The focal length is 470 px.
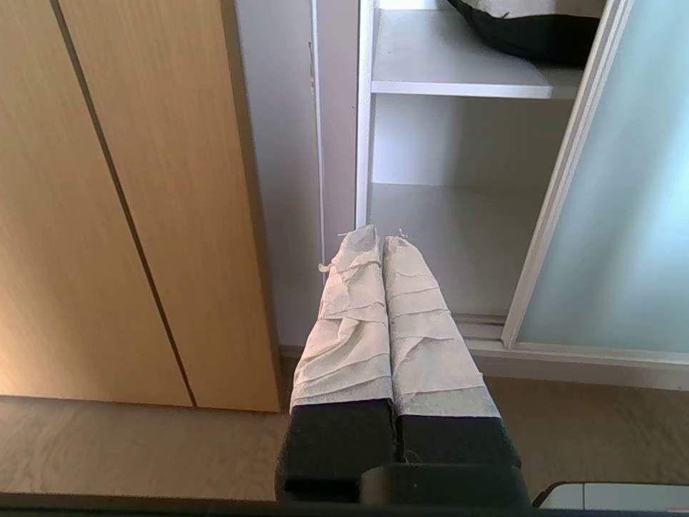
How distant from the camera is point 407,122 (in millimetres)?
1142

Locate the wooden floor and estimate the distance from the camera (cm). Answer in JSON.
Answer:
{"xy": [52, 445], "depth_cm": 79.7}

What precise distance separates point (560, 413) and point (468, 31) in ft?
2.34

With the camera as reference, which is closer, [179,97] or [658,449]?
[179,97]

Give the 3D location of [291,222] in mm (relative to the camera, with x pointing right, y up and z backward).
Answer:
(-78, 51, -672)

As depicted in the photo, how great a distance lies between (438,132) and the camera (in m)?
1.15

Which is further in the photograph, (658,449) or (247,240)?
(658,449)

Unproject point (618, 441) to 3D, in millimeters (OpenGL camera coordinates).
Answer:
(476, -318, -807)

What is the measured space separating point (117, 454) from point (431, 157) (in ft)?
3.15

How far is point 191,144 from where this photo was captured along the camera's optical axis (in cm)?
45.5

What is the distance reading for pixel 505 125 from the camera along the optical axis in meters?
1.12

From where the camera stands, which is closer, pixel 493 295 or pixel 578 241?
pixel 578 241

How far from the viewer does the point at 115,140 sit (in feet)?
1.47

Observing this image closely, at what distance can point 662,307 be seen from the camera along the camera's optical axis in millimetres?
763

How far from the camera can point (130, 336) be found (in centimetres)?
62.9

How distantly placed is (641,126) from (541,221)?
16.6cm

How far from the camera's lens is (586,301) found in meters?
0.76

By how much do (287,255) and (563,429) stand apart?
1.893ft
